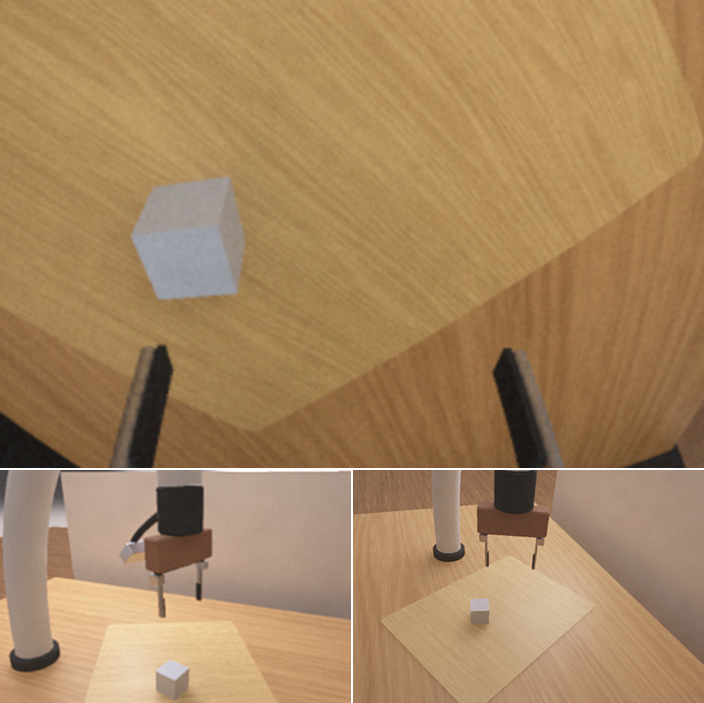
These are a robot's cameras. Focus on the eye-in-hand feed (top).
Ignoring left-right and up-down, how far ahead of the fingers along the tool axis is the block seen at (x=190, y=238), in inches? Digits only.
3.1
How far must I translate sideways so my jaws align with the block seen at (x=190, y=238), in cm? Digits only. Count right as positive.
-5.7
